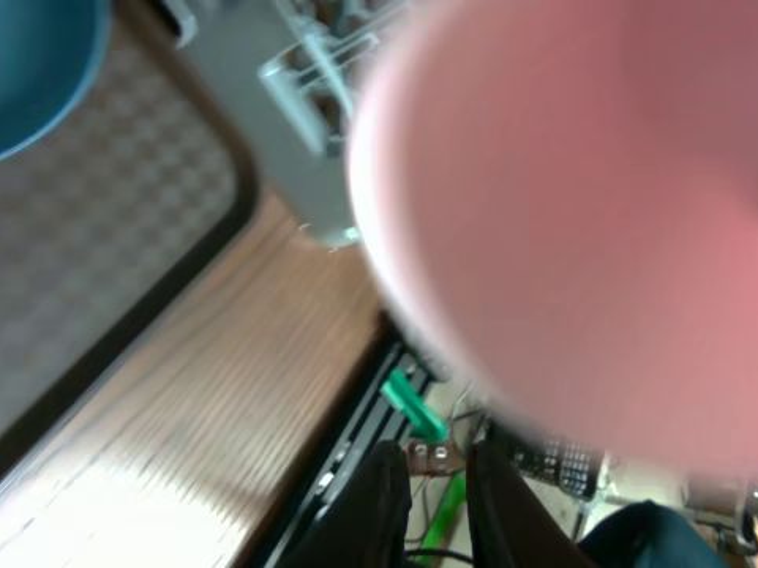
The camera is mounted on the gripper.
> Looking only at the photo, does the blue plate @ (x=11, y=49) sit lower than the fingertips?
No.
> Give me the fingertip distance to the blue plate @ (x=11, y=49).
Distance is 288 mm.
